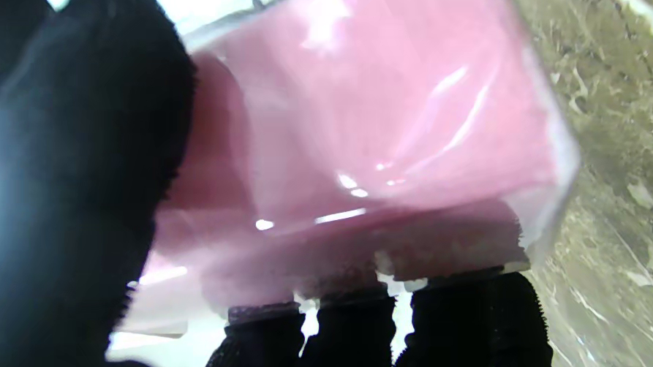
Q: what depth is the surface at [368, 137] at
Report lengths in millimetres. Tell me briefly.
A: Roughly 73 mm.
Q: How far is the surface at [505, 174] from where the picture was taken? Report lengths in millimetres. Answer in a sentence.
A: The depth is 69 mm.
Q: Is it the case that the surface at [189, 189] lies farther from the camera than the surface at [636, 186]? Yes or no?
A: No
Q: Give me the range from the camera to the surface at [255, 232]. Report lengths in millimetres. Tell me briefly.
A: Somewhere near 74 mm.
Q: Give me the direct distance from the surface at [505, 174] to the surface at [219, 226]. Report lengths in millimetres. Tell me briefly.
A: Just about 51 mm.
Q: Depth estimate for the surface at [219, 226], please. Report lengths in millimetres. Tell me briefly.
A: About 74 mm from the camera.
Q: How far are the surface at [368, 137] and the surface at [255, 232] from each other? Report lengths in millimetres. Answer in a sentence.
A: I get 27 mm.
